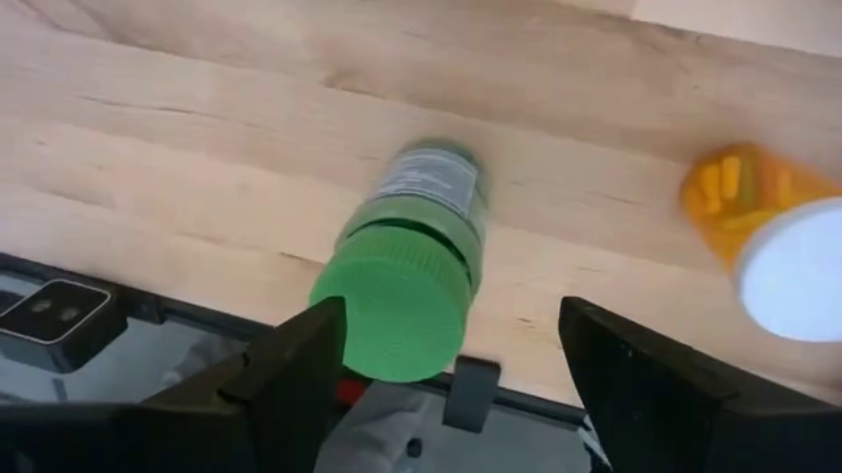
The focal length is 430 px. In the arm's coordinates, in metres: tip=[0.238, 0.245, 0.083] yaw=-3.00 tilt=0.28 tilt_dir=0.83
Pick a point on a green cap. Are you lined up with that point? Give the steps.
Green cap: at (396, 275)
Going straight down, the gripper lands at: (465, 290)
Error right in the picture: about -0.017 m
Error up in the picture: about 0.007 m
Picture right, in the arm's axes = (cos(yaw), sin(yaw)) = (cos(-3.00), sin(-3.00)) = (-0.990, -0.141)
Picture up, in the arm's axes = (-sin(yaw), cos(yaw)) = (0.141, -0.990)
Move = error right * picture right + error up * picture up = -0.017 * (-0.990, -0.141) + 0.007 * (0.141, -0.990) = (0.018, -0.005) m
New position = tip + move = (0.238, 0.245) + (0.018, -0.005) = (0.256, 0.240) m
Distance to move = sqrt(0.018^2 + (-0.005)^2) = 0.019 m
Lined up (within 0.02 m)? 0.019 < 0.02, so yes
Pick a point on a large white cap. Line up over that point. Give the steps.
Large white cap: at (787, 270)
Going straight down, the gripper lands at: (465, 290)
Error right in the picture: about 0.087 m
Error up in the picture: about 0.005 m
Picture right, in the arm's axes = (cos(yaw), sin(yaw)) = (cos(-3.00), sin(-3.00)) = (-0.990, -0.141)
Picture up, in the arm's axes = (-sin(yaw), cos(yaw)) = (0.141, -0.990)
Move = error right * picture right + error up * picture up = 0.087 * (-0.990, -0.141) + 0.005 * (0.141, -0.990) = (-0.085, -0.017) m
New position = tip + move = (0.238, 0.245) + (-0.085, -0.017) = (0.153, 0.228) m
Distance to move = sqrt((-0.085)^2 + (-0.017)^2) = 0.087 m
Lined up before moving (within 0.02 m)? 0.087 >= 0.02, so no
